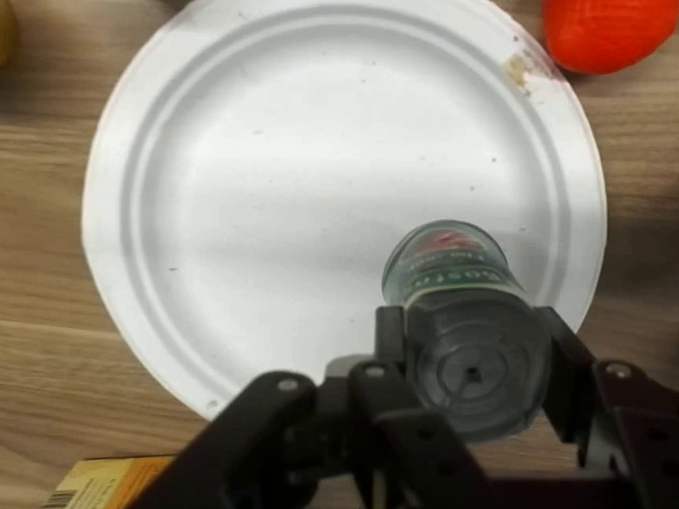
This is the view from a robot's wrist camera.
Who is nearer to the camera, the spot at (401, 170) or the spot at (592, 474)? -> spot at (592, 474)
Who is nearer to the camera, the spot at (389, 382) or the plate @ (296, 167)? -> spot at (389, 382)
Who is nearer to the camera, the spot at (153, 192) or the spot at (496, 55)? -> spot at (496, 55)
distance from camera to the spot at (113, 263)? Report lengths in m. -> 0.262
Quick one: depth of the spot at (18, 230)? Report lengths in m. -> 0.282
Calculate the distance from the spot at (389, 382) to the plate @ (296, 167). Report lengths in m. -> 0.152
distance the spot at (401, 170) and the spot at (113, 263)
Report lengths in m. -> 0.135
